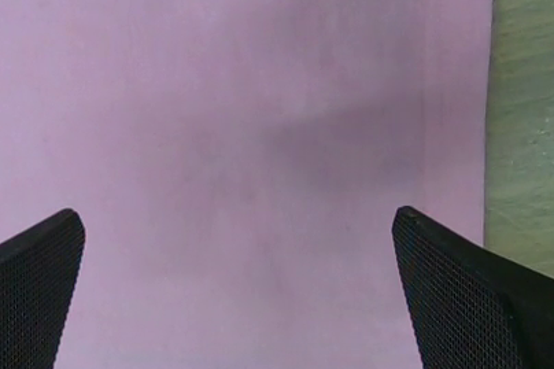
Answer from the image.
How far off is the pink cloth at (202,32) from the hand's fingertips?
A) 193 millimetres
B) 670 millimetres
C) 104 millimetres
D) 360 millimetres

C

